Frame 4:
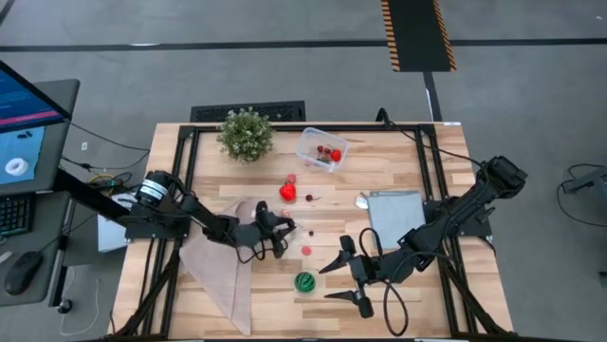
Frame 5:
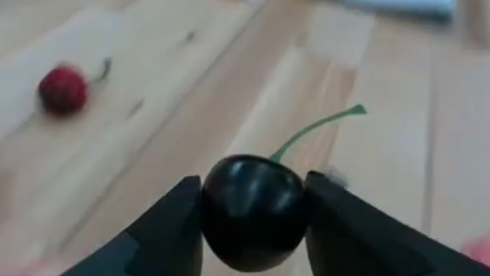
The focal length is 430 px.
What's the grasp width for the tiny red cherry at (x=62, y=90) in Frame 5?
0.023m

